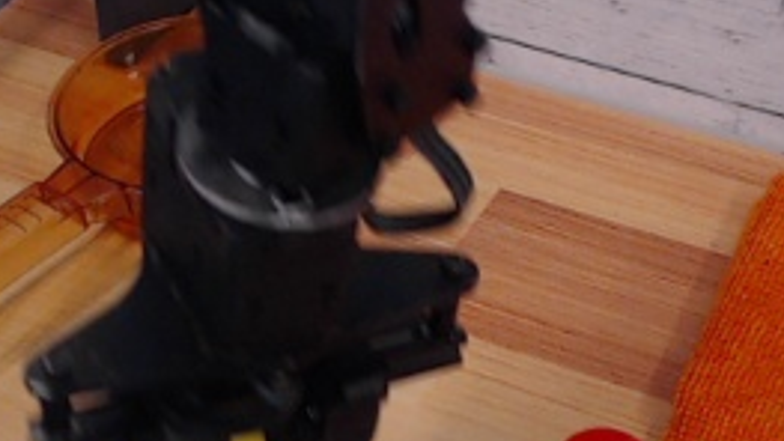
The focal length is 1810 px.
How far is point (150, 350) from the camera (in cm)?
37.2
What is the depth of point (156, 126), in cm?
37.1
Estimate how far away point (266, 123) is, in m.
0.34
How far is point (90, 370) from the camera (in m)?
0.36
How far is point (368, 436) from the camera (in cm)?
41.0
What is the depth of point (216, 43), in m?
0.33
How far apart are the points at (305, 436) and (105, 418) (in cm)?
5.4
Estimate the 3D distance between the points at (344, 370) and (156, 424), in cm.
4.4
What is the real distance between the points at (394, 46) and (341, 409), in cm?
10.3
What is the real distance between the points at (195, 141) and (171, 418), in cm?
6.2
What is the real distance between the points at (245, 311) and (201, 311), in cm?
1.6
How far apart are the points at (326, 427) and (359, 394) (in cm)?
1.4
